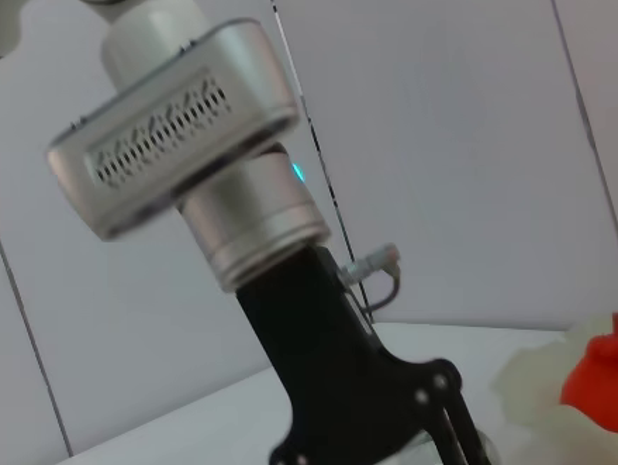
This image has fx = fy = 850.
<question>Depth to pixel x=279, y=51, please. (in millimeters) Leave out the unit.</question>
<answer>1041</answer>
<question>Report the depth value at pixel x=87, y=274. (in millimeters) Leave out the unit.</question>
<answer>935</answer>
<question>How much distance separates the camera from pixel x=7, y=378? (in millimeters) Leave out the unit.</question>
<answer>896</answer>
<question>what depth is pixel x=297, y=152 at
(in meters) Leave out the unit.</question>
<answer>1.050</answer>
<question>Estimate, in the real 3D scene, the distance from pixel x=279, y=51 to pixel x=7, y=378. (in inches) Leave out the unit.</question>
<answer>19.4</answer>
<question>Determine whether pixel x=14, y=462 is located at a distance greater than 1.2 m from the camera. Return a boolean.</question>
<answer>False</answer>
